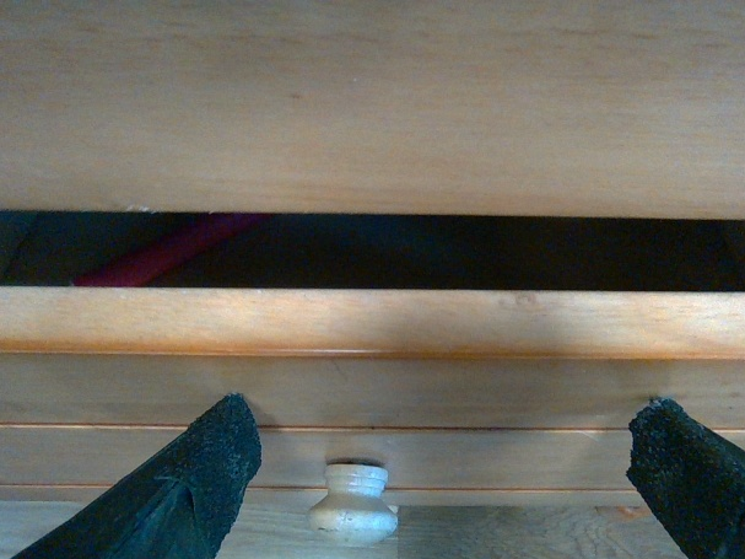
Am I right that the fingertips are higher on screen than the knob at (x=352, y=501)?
Yes.
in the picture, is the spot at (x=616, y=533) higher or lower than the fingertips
Lower.
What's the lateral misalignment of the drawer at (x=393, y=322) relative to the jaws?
0.008m to the left.
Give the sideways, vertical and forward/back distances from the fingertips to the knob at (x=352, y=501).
0.018m to the left, then 0.031m down, then 0.002m forward.
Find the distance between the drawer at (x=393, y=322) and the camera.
Approx. 0.077m.
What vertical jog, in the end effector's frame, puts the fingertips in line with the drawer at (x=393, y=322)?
0.028m up.
